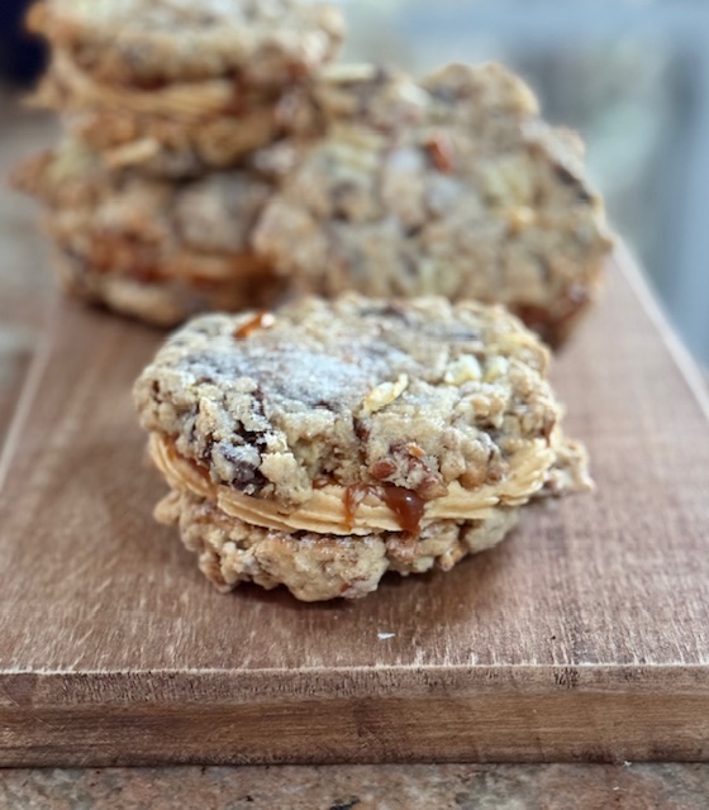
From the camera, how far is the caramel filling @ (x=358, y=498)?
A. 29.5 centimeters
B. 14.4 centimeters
A.
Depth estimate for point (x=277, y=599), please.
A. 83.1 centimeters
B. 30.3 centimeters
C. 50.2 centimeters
B.
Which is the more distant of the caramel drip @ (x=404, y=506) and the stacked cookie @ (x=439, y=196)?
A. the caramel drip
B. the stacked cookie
B.
